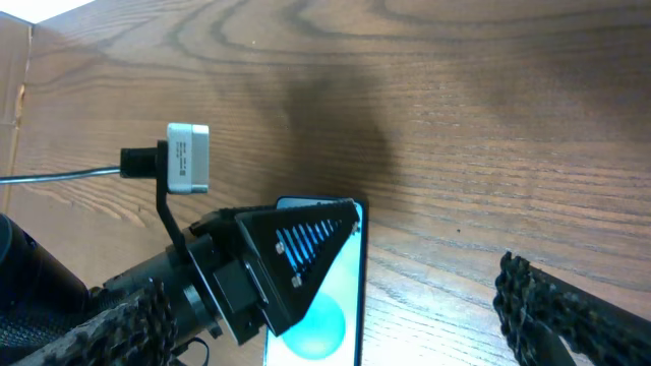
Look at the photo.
For the gripper to line up with the white adapter, what vertical move in the tool frame is needed? [cm]
up: 1.3 cm
Does the white adapter appear on the left or right relative to the tool tip?
left
does the phone fall within 31 cm of gripper tips
(Y/N)
Y
